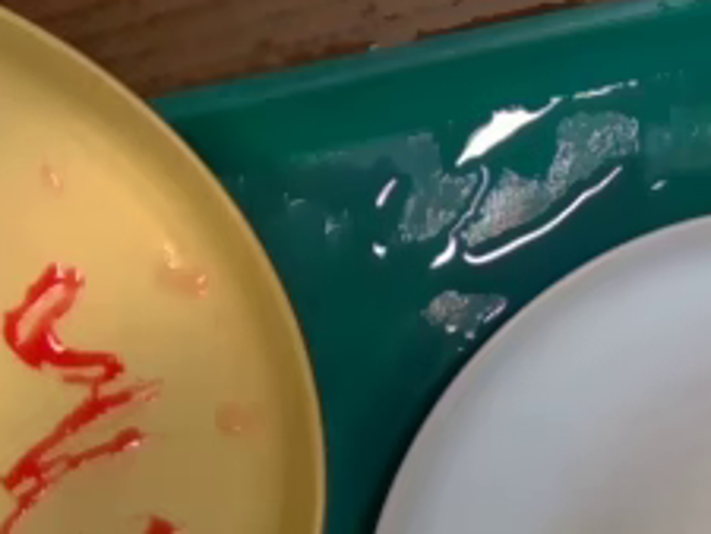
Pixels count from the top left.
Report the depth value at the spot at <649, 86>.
~22.7 centimeters

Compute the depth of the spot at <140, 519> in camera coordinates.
~22.1 centimeters

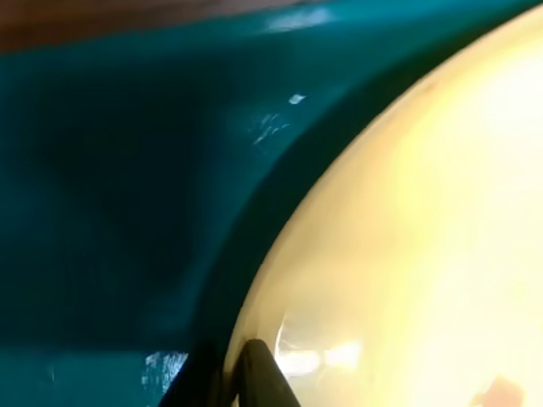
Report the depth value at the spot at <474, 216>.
~11.3 centimeters

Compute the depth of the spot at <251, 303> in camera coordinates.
~10.1 centimeters

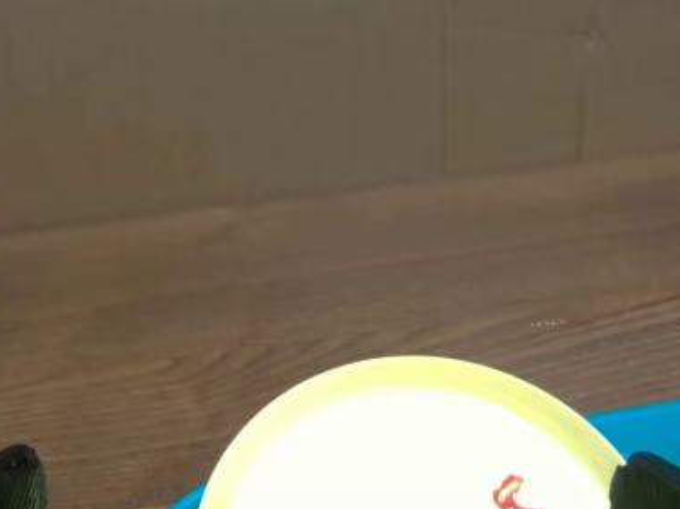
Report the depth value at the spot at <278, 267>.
~49.5 centimeters

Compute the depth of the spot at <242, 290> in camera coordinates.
~46.8 centimeters

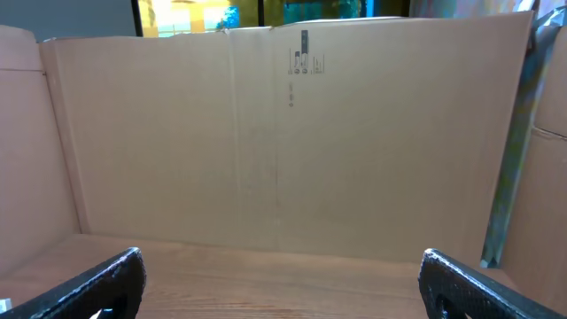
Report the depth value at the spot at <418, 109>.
~82.3 centimeters

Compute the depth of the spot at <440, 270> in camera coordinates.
~8.3 centimeters

